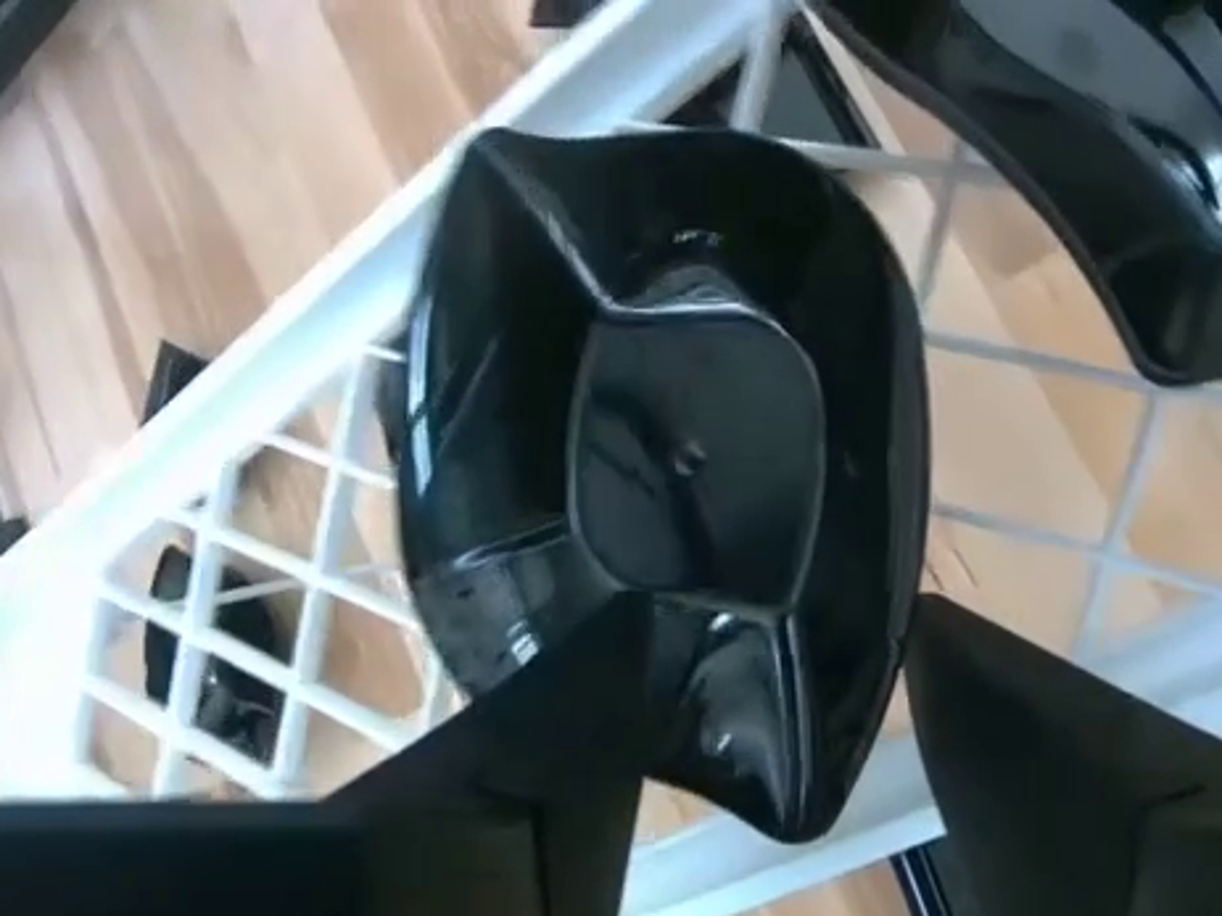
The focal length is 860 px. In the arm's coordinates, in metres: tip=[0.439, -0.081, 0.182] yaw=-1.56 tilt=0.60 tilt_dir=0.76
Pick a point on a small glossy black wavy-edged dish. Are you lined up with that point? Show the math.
Small glossy black wavy-edged dish: at (655, 571)
Where the gripper would land, going straight down: (784, 625)
Error right in the image ≈ -0.015 m
Error up in the image ≈ 0.006 m
Image right, in the arm's axes = (cos(yaw), sin(yaw)) = (cos(-1.56), sin(-1.56)) = (0.011, -1.000)
Image up, in the arm's axes = (-sin(yaw), cos(yaw)) = (1.000, 0.011)
Move = error right × image right + error up × image up = -0.015 × (0.011, -1.000) + 0.006 × (1.000, 0.011) = (0.006, 0.015) m
Goal = tip + move = (0.439, -0.081) + (0.006, 0.015) = (0.445, -0.066) m
Length of the move = √(0.006² + 0.015²) = 0.016 m
Lined up (within 0.02 m)? 0.016 < 0.02, so yes
